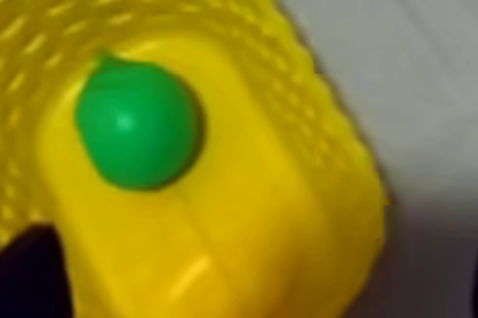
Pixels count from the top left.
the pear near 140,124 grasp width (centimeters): 6.7
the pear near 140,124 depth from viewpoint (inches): 15.3
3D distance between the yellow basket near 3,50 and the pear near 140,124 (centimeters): 8.1
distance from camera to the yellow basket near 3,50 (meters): 0.385
